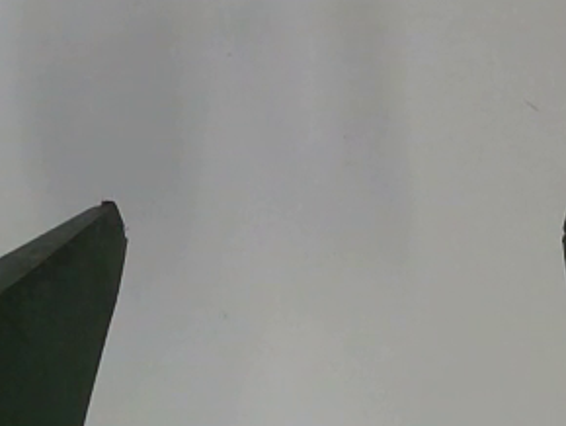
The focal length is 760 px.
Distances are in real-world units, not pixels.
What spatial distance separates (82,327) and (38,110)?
21.2 cm

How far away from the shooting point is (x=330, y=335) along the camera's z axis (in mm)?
337

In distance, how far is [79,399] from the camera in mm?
134

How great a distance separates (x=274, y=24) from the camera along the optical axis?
12.85 inches

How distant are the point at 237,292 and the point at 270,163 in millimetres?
57

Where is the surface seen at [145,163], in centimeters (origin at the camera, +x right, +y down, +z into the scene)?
(-5.8, -2.2, 32.8)

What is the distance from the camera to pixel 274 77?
32.8cm

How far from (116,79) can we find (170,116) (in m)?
0.028

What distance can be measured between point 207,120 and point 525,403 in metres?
0.189

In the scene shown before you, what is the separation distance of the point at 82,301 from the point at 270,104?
0.206 m

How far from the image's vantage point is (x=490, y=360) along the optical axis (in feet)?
1.117

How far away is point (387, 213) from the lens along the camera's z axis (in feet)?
1.096

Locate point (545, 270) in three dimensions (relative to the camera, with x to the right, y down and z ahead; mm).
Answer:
(118, 26, 339)

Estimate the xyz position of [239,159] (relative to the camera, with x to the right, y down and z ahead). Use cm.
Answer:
(-1.8, -2.3, 33.0)

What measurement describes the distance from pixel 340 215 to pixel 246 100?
0.211 ft

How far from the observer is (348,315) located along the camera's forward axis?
33.6 cm

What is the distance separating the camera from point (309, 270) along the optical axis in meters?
0.334

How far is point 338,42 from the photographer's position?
32.8 centimetres
